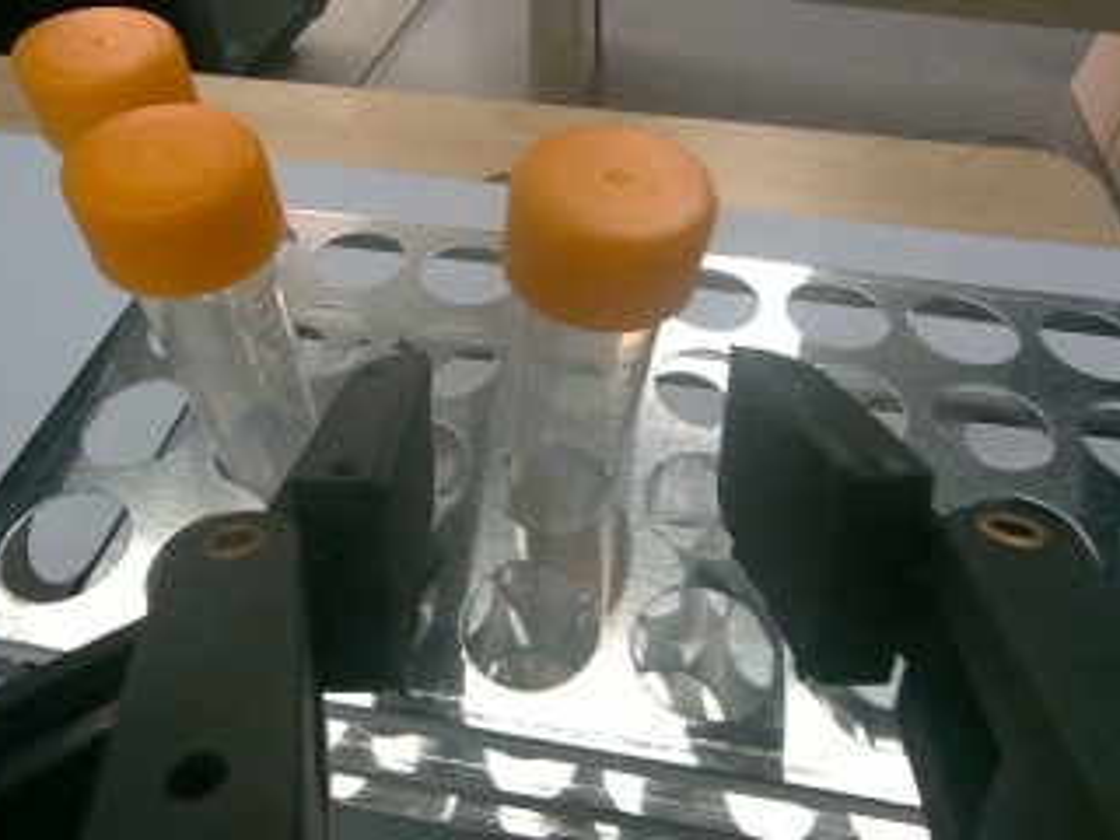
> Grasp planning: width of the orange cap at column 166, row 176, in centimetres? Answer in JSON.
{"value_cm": 1.9}
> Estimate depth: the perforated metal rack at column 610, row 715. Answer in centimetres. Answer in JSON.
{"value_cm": 9.2}
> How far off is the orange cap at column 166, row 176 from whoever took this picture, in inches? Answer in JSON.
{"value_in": 3.0}
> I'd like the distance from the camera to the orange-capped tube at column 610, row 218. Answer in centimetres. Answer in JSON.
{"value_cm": 7.0}
